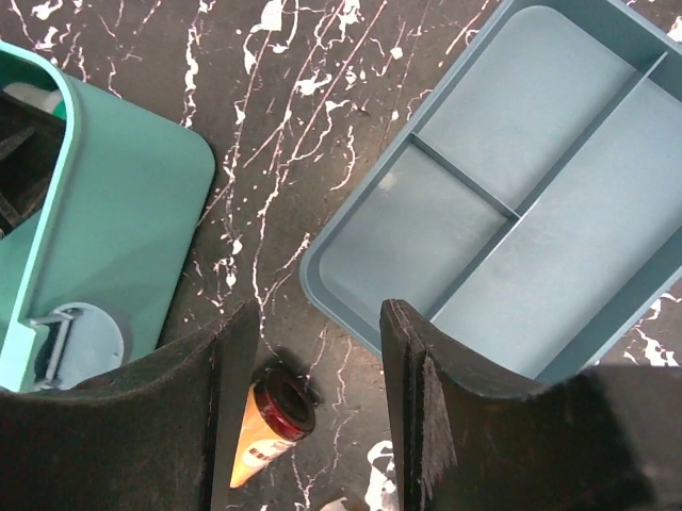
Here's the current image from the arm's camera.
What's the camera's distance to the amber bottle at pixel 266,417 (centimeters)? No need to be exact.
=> ~23 centimeters
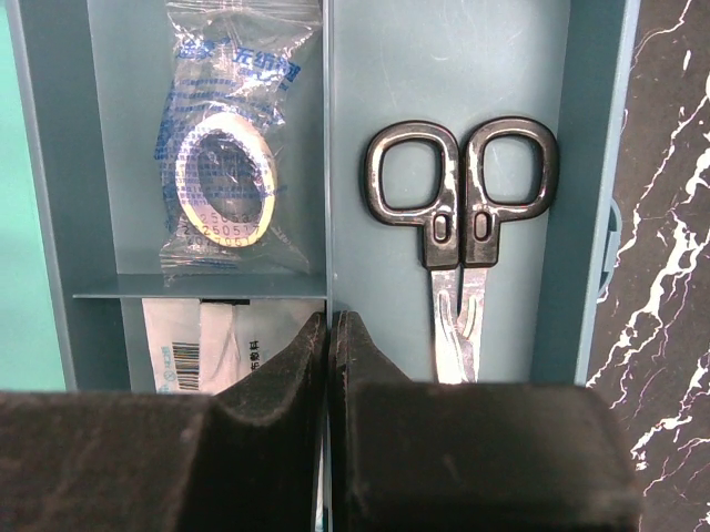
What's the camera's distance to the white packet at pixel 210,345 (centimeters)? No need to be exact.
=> ~14 centimeters
